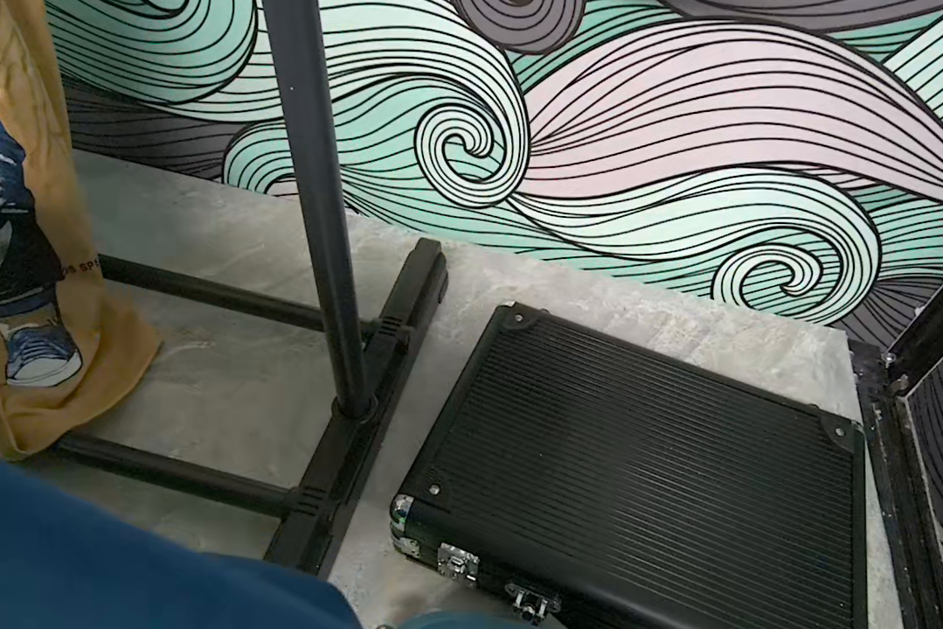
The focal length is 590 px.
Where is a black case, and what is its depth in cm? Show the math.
Pixel: (633, 494)
Endpoints: (430, 434), (865, 588)
Span in the image = sqrt((865 - 430)^2 + (588 - 434)^2) = 461 px
Real span ≈ 29.0 cm
Distance = focal length * real span / span in the image = 590 * 29.0 / 461 = 37.1 cm
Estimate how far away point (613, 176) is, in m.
0.553
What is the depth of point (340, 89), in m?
0.566
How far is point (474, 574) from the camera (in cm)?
37.3
